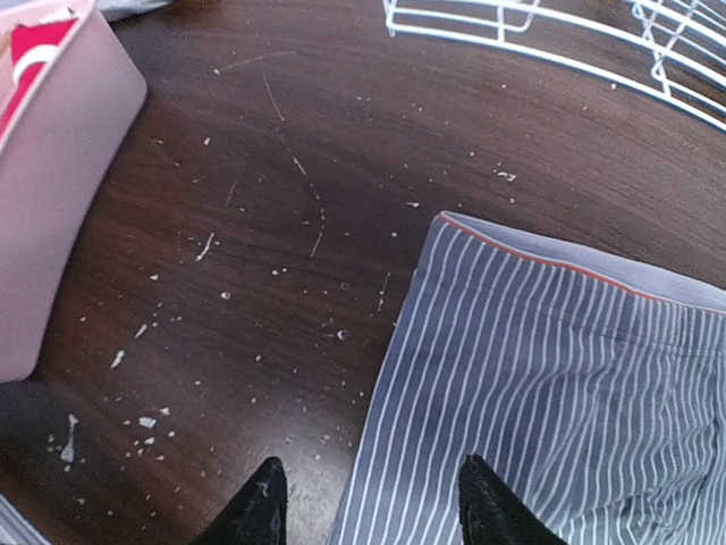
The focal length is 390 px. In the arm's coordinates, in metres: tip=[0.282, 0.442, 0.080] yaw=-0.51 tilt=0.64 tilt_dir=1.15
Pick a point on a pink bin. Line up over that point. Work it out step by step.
Pink bin: pixel (57, 192)
Where the gripper would land: (384, 430)
Gap right in the image ≈ -0.173 m
Gap up in the image ≈ 0.114 m
Image right, in the arm's axes = (cos(yaw), sin(yaw)) = (cos(-0.51), sin(-0.51)) = (0.873, -0.488)
Image up, in the arm's axes = (-sin(yaw), cos(yaw)) = (0.488, 0.873)
Move = gap right * image right + gap up * image up = -0.173 * (0.873, -0.488) + 0.114 * (0.488, 0.873) = (-0.095, 0.184) m
Target = tip + move = (0.282, 0.442) + (-0.095, 0.184) = (0.187, 0.626) m
Distance to move = sqrt((-0.095)^2 + 0.184^2) = 0.207 m
Already lined up (within 0.02 m)? 0.207 >= 0.02, so no
